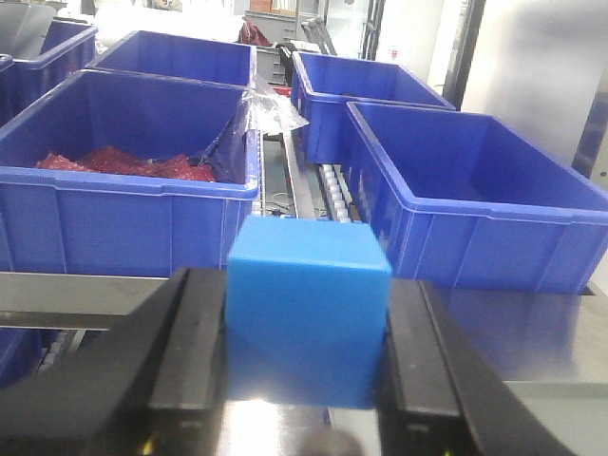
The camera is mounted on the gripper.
> Looking at the picture, what's the actual width of the bright blue block? Use cm.
About 3.2 cm.
> Seen from the camera, which is farther off, the shelf or the bright blue block?
The shelf.
> What is the true 3D distance from the bright blue block to the shelf? Use cm.
About 60.4 cm.
